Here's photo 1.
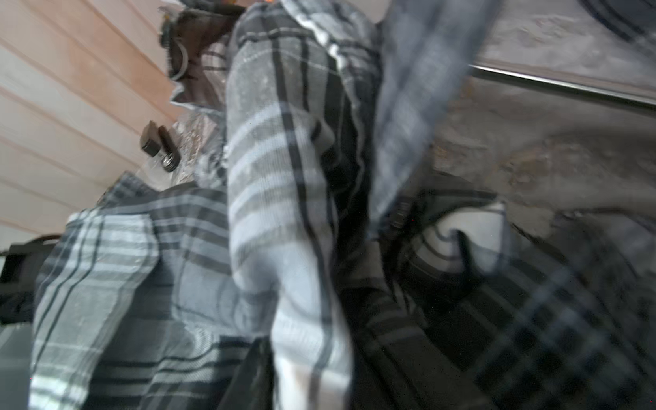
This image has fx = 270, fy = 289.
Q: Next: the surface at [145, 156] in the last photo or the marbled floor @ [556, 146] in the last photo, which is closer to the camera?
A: marbled floor @ [556, 146] in the last photo
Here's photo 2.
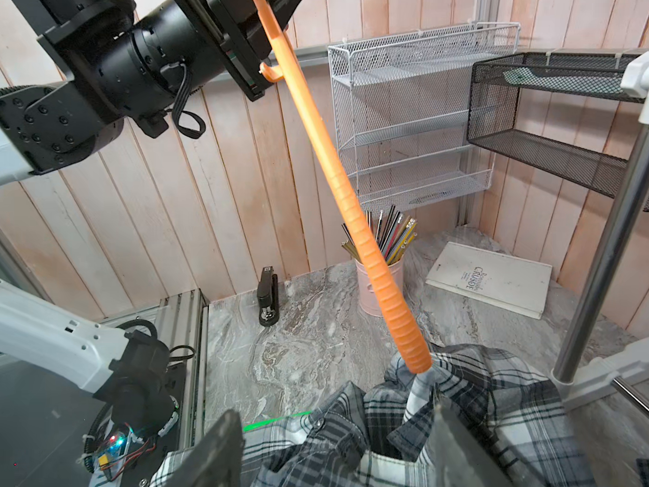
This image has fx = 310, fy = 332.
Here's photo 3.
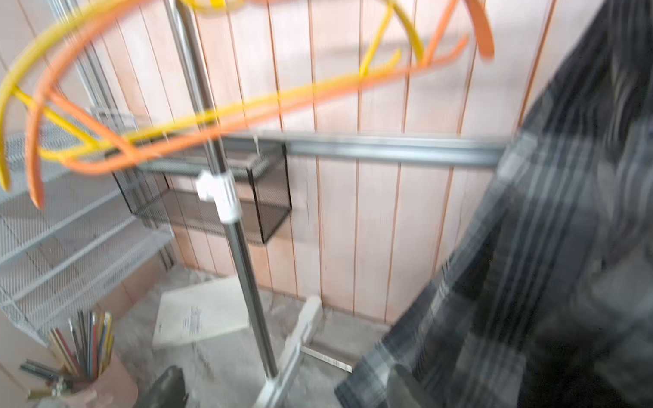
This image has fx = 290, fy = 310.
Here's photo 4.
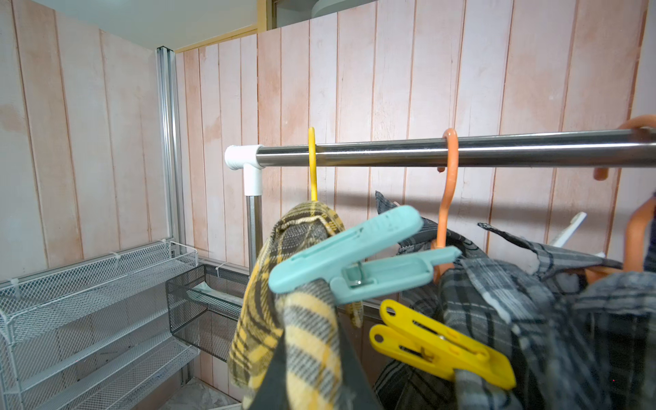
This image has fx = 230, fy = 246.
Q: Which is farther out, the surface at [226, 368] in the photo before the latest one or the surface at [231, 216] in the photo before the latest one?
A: surface at [226, 368] in the photo before the latest one
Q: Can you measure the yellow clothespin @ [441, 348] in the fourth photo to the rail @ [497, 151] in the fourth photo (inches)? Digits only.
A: 5.8
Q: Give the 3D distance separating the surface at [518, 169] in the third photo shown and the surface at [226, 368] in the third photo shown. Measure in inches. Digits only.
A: 22.7
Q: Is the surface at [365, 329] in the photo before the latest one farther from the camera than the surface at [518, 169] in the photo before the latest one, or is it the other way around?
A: surface at [365, 329] in the photo before the latest one
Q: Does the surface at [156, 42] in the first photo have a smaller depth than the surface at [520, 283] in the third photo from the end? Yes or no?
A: yes
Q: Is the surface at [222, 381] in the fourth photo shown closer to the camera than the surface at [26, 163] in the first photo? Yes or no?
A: no
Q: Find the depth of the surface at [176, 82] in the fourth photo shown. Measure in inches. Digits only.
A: 26.1
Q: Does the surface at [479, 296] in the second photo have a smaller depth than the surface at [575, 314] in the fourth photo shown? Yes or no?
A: no
